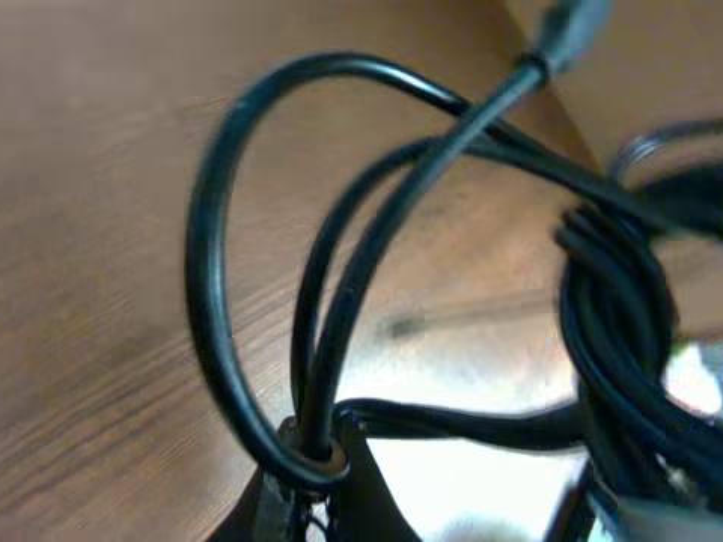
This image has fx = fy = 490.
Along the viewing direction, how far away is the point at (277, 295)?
Looks like 14.0in.
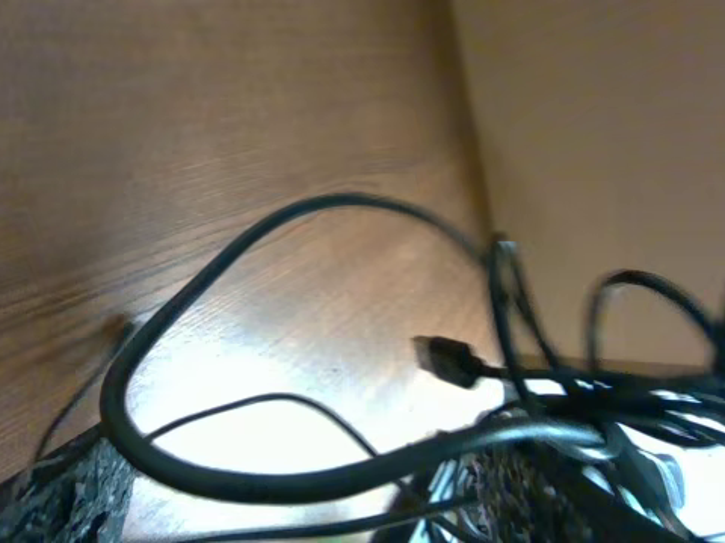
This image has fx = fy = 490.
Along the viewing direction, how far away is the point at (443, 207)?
Looks like 26.5in.
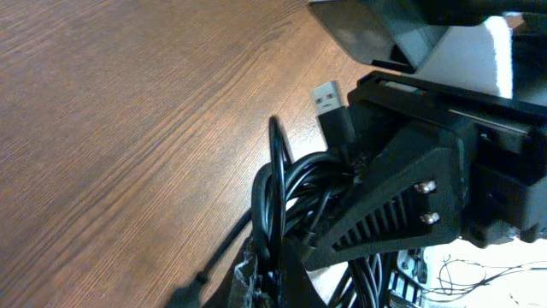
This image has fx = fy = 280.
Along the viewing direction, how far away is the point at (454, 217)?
Looks like 4.9in.
